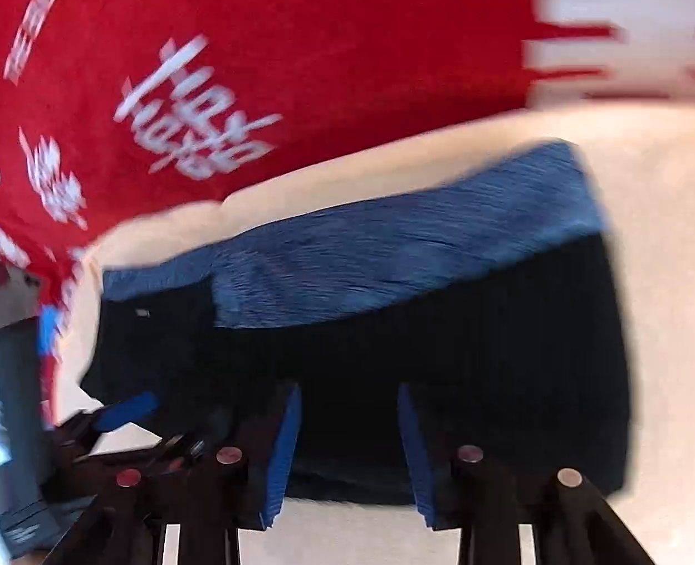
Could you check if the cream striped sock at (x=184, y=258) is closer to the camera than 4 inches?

Not in frame

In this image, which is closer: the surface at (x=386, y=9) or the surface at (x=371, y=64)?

The surface at (x=386, y=9)

